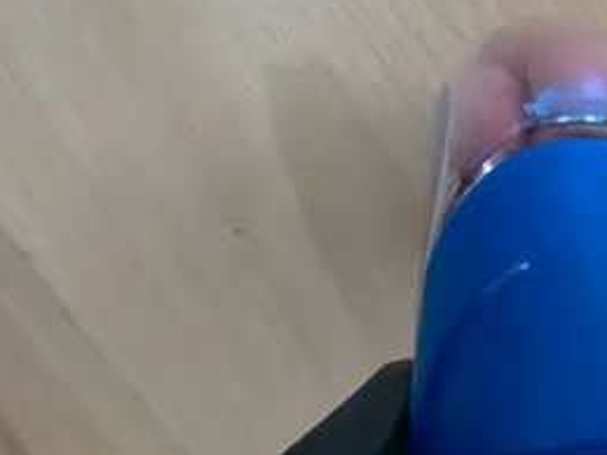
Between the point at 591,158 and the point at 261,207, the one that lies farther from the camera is the point at 261,207.
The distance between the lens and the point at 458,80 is 15.7 centimetres.
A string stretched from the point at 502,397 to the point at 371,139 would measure 9.7 centimetres.
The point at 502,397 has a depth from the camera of 7.6 centimetres.
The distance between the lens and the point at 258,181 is 17.2 centimetres.
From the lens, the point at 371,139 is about 16.6 centimetres away.
